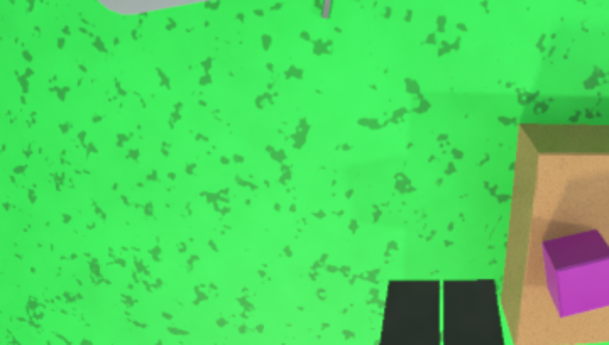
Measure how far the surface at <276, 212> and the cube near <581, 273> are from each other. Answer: 17.0 cm
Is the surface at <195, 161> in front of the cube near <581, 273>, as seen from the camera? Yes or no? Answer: no
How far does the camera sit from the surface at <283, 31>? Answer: 30.6 cm
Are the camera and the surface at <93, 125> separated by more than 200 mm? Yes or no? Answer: yes
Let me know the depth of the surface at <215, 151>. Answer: 33.7 cm
